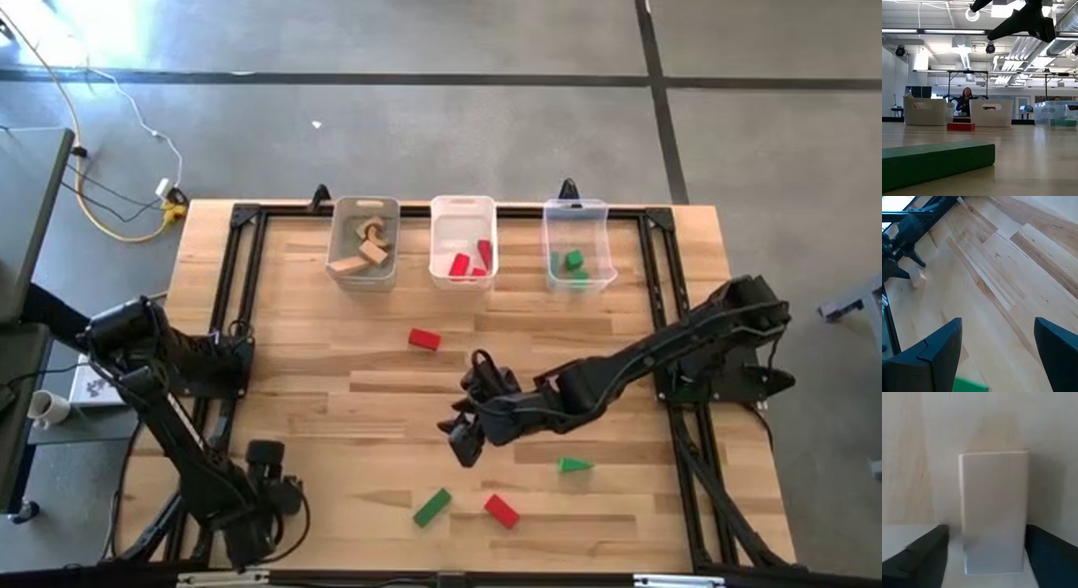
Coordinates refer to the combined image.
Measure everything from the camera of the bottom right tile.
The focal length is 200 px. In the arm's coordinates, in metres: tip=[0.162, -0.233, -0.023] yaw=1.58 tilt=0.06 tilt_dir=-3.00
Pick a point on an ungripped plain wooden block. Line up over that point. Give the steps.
Ungripped plain wooden block: pixel (994, 510)
Where the gripper would land: (991, 534)
Error right in the picture ~ -0.001 m
Error up in the picture ~ 0.020 m
Picture right, in the arm's axes = (cos(yaw), sin(yaw)) = (cos(1.58), sin(1.58)) = (-0.009, 1.000)
Picture up, in the arm's axes = (-sin(yaw), cos(yaw)) = (-1.000, -0.009)
Move = error right * picture right + error up * picture up = -0.001 * (-0.009, 1.000) + 0.020 * (-1.000, -0.009) = (-0.020, -0.001) m
Target = tip + move = (0.162, -0.233) + (-0.020, -0.001) = (0.142, -0.234) m
Distance to move = sqrt((-0.020)**2 + (-0.001)**2) = 0.02002 m
Lined up before the move (within 0.02 m)? 0.02002 >= 0.02, so no
